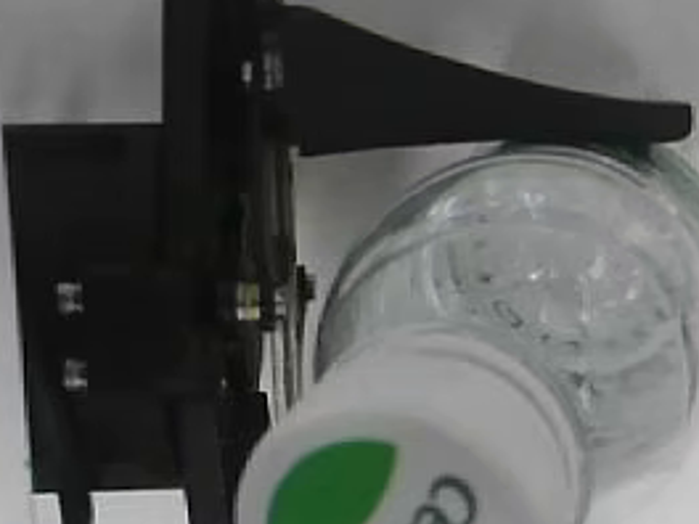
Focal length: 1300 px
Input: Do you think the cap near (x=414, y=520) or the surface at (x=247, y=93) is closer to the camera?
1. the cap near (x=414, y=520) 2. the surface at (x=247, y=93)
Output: 1.
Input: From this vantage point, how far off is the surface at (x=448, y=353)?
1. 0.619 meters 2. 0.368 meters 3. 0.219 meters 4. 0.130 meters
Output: 4.
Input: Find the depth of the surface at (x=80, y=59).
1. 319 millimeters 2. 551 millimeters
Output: 1.
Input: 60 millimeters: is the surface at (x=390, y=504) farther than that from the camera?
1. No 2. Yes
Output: 2.
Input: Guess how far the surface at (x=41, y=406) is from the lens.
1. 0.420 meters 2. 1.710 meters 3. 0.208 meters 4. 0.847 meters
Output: 3.
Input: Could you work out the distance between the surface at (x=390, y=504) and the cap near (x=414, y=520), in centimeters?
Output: 0.3 centimeters
